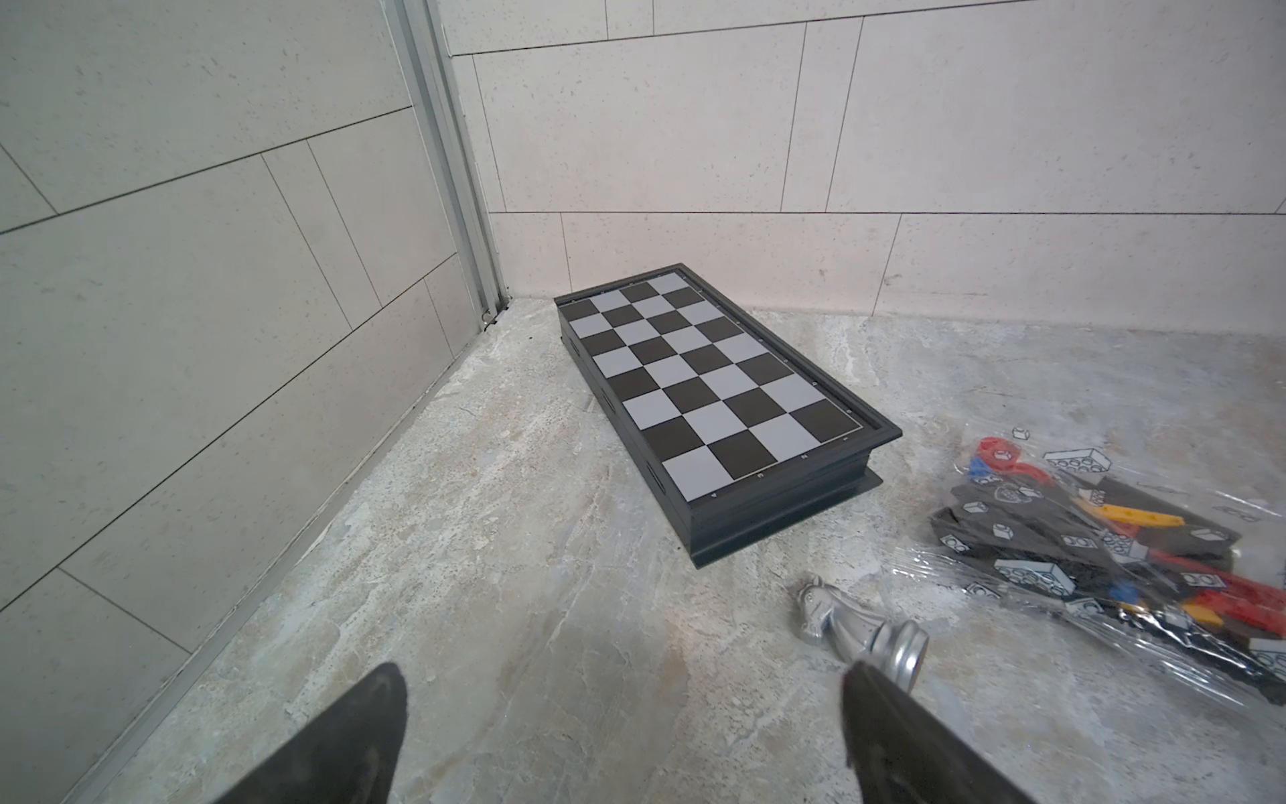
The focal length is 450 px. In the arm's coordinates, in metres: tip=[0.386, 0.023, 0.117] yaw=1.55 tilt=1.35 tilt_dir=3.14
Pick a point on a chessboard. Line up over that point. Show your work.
Chessboard: pixel (747, 437)
Going straight down, the gripper lands: below the image
Error right in the image ≈ 0.068 m
Error up in the image ≈ 0.147 m
Image right, in the arm's axes = (cos(yaw), sin(yaw)) = (cos(1.55), sin(1.55)) = (0.021, 1.000)
Image up, in the arm's axes = (-sin(yaw), cos(yaw)) = (-1.000, 0.021)
Move = error right * image right + error up * image up = 0.068 * (0.021, 1.000) + 0.147 * (-1.000, 0.021) = (-0.146, 0.071) m
Target = tip + move = (0.386, 0.023) + (-0.146, 0.071) = (0.240, 0.094) m
Distance to move = sqrt((-0.146)^2 + 0.071^2) = 0.162 m
Lined up to begin with (within 0.02 m)? 0.162 >= 0.02, so no
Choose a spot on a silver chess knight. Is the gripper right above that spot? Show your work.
Silver chess knight: pixel (886, 643)
Going straight down, the gripper lands: below the image
Error right in the image ≈ 0.101 m
Error up in the image ≈ 0.045 m
Image right, in the arm's axes = (cos(yaw), sin(yaw)) = (cos(1.55), sin(1.55)) = (0.021, 1.000)
Image up, in the arm's axes = (-sin(yaw), cos(yaw)) = (-1.000, 0.021)
Move = error right * image right + error up * image up = 0.101 * (0.021, 1.000) + 0.045 * (-1.000, 0.021) = (-0.043, 0.102) m
Target = tip + move = (0.386, 0.023) + (-0.043, 0.102) = (0.343, 0.125) m
Distance to move = sqrt((-0.043)^2 + 0.102^2) = 0.111 m
Lined up (within 0.02 m)? 0.111 >= 0.02, so no
